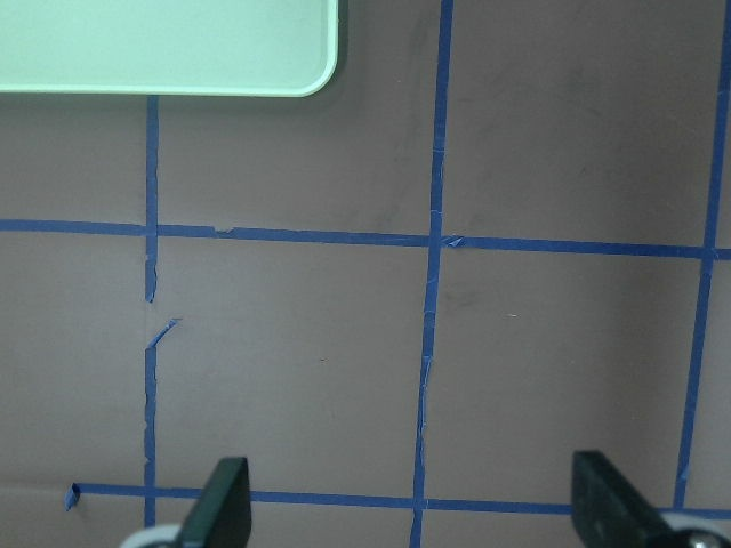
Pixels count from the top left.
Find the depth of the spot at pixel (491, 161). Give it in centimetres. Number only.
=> 44.8
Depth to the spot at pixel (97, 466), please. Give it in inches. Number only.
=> 18.9
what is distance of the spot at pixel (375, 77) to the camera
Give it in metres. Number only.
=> 0.441
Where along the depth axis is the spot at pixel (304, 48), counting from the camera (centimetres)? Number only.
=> 43.7
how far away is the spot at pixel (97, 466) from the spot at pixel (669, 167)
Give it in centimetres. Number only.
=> 56.8
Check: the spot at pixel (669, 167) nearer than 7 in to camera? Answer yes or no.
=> No.
